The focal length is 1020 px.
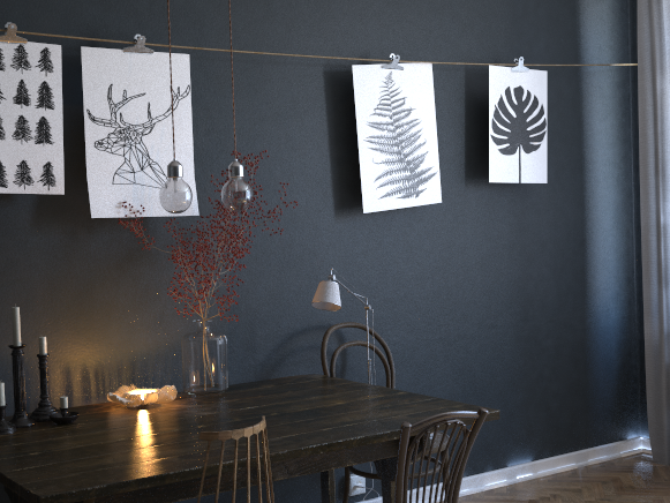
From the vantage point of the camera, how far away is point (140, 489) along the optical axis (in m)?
2.98

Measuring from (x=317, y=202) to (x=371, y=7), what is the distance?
0.95 meters

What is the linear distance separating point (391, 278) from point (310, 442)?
181cm

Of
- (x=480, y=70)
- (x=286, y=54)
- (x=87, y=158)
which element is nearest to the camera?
(x=87, y=158)

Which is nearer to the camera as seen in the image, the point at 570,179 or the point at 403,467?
the point at 403,467

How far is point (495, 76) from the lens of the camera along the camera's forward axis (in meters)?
5.01

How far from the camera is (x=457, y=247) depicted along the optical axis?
503 centimetres

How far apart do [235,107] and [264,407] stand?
1347mm

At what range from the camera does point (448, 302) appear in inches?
197

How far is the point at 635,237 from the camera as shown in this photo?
5.79 metres

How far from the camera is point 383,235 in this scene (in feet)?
15.6

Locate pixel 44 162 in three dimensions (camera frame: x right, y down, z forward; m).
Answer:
(-1.07, -0.33, 3.73)

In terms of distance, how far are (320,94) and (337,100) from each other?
0.10 m

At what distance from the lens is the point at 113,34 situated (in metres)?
3.98

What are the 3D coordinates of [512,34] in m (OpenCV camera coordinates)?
(0.90, -1.10, 5.23)

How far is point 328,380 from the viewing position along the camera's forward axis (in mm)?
4194

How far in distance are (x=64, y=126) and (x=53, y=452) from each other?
54.1 inches

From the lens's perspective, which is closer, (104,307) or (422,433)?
(422,433)

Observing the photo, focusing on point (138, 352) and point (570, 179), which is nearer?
point (138, 352)

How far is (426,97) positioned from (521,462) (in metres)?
1.95

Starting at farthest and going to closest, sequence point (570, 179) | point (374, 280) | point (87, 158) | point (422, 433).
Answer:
point (570, 179), point (374, 280), point (87, 158), point (422, 433)

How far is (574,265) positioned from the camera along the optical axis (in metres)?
5.52

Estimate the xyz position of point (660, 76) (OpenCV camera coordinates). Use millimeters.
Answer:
(1701, -915, 5424)
